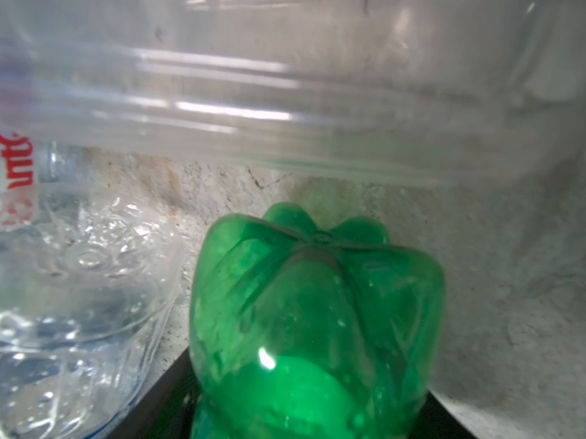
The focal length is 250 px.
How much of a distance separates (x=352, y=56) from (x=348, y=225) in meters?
0.052

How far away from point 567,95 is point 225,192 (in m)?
0.111

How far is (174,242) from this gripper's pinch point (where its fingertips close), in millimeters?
67

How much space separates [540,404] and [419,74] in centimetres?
11.4

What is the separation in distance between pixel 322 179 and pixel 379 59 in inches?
1.56

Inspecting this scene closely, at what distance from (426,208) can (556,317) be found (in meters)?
0.052

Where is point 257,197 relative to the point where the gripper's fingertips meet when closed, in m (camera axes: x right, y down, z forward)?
(-0.010, -0.057, 0.004)

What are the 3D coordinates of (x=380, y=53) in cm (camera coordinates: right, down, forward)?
(2.7, -4.9, 7.8)

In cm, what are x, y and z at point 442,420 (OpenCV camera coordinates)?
(3.6, 4.5, 6.1)

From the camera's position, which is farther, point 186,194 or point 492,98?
point 186,194

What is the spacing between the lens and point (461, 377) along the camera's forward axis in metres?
0.095

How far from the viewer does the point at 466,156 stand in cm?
7.9

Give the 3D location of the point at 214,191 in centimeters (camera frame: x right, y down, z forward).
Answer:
(-3.3, -1.1, 10.2)

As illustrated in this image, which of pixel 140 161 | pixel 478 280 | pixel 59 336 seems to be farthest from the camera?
pixel 140 161

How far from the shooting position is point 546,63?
0.229 ft

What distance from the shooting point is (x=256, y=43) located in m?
0.085

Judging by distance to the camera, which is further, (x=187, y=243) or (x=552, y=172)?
(x=187, y=243)

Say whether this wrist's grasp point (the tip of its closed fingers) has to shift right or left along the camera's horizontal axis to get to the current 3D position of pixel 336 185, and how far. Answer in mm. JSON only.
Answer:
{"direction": "right", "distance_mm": 20}

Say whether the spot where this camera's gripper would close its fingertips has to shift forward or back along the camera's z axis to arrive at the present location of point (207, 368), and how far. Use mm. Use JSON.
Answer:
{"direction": "back", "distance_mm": 34}

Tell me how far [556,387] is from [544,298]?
0.104 ft

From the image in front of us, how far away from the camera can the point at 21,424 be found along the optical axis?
7.2 cm

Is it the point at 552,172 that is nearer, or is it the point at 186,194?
the point at 552,172

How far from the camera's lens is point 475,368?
0.306ft

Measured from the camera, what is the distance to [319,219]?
0.311ft

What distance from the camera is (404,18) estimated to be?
75mm

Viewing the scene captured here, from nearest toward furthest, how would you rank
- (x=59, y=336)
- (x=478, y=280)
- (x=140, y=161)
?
(x=59, y=336), (x=478, y=280), (x=140, y=161)

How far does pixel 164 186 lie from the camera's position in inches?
4.23
